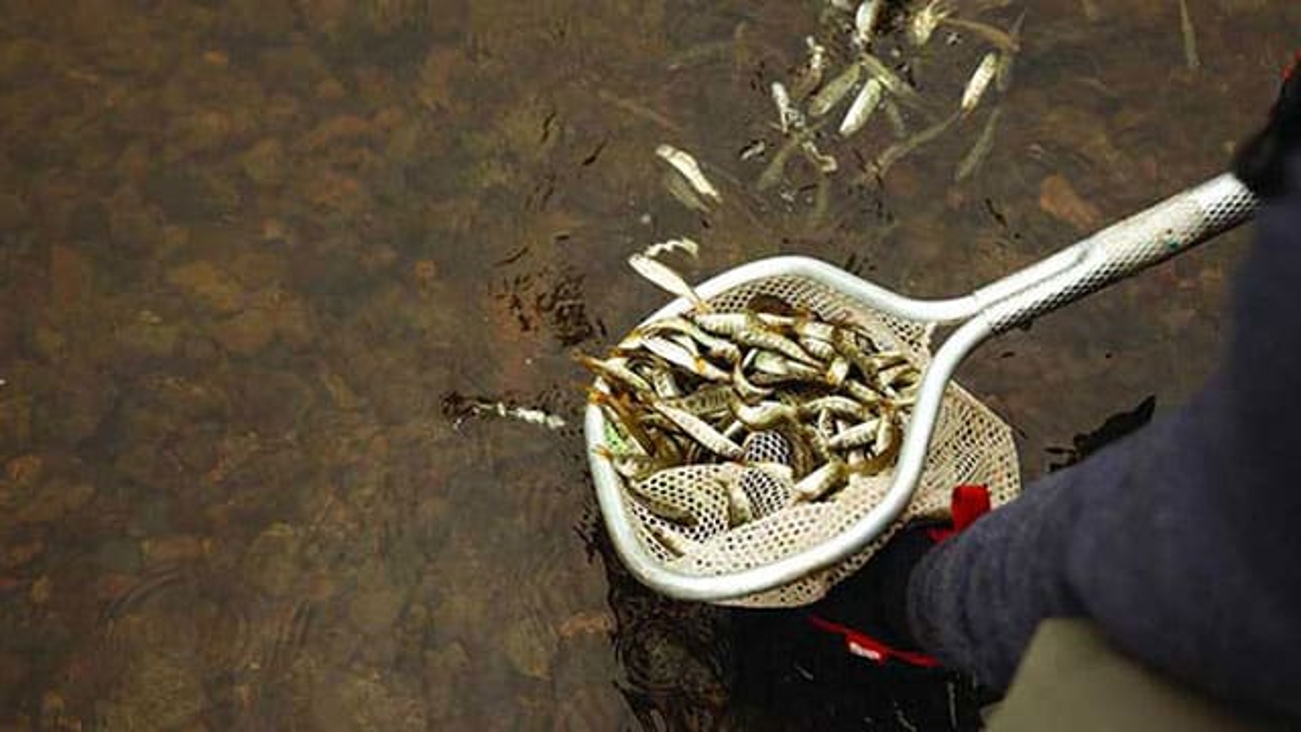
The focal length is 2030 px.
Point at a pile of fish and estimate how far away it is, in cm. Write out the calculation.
Pixel: (749, 399)
Edges: (594, 391), (907, 411)
Apparent size = sqrt((907 - 594)**2 + (411 - 391)**2) = 314 px
Actual size ~ 31.0 cm
Distance from the camera = focal length * actual size / apparent size = 2030 * 31.0 / 314 = 200.4 cm
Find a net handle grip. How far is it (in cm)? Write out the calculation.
Pixel: (1119, 253)
Edges: (982, 316), (1251, 192)
Apparent size = sqrt((1251 - 982)**2 + (316 - 192)**2) = 296 px
Actual size ~ 27.0 cm
Distance from the camera = focal length * actual size / apparent size = 2030 * 27.0 / 296 = 185.2 cm
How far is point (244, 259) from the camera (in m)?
2.248
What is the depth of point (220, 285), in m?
2.238
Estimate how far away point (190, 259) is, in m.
2.249
